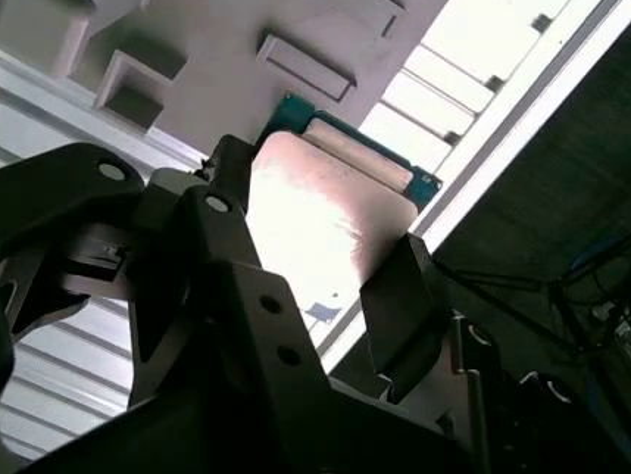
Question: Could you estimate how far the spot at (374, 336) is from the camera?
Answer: 147 mm.

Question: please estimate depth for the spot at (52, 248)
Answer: 100 mm.

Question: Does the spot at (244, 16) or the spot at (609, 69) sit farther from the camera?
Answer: The spot at (609, 69).

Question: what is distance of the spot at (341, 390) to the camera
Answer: 87 mm.

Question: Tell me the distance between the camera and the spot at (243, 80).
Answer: 341 mm.

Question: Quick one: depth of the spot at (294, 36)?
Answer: 328 mm.

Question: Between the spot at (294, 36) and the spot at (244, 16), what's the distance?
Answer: 30 mm.

